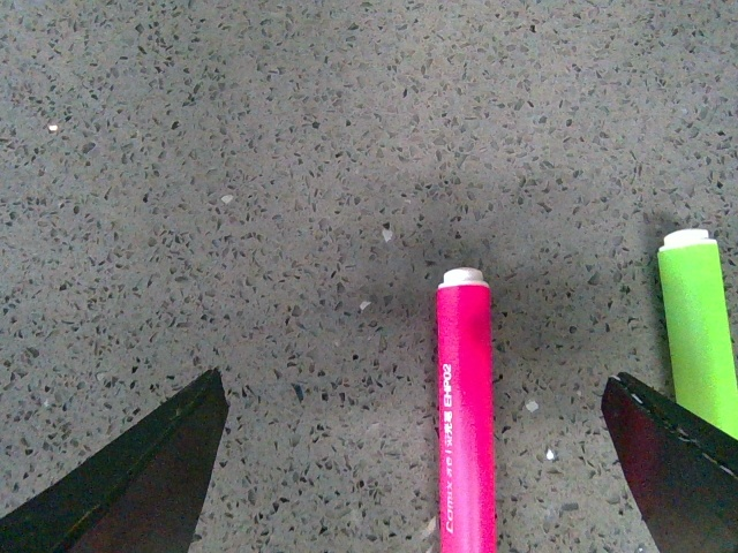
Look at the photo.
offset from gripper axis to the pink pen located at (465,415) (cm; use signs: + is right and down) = (1.8, 2.3)
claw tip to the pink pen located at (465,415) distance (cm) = 3.2
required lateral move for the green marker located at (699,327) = right
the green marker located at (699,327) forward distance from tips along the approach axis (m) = 0.027
